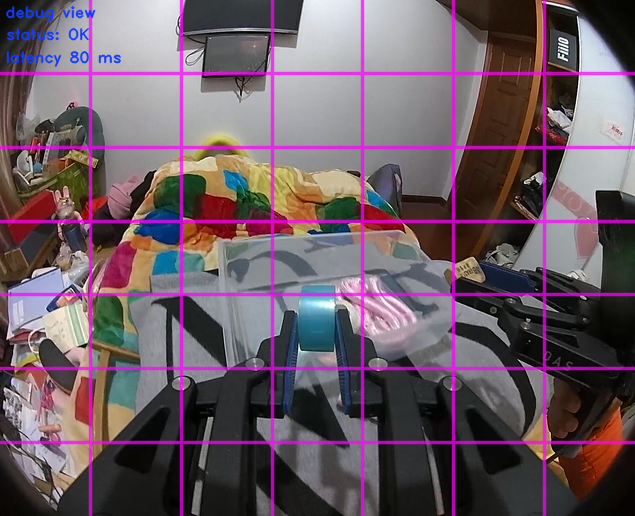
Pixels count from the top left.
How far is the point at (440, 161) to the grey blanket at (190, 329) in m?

2.48 metres

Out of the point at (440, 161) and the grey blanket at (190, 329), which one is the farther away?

The point at (440, 161)

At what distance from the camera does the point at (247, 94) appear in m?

1.26 metres

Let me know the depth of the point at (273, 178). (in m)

0.82 metres

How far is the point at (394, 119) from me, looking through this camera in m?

1.66 metres

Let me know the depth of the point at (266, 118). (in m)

1.41 metres

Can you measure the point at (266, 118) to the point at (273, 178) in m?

0.88 metres

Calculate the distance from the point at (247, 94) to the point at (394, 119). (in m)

1.13 metres

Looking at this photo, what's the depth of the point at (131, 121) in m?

1.04 metres

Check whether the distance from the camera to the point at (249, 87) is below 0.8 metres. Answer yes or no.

No

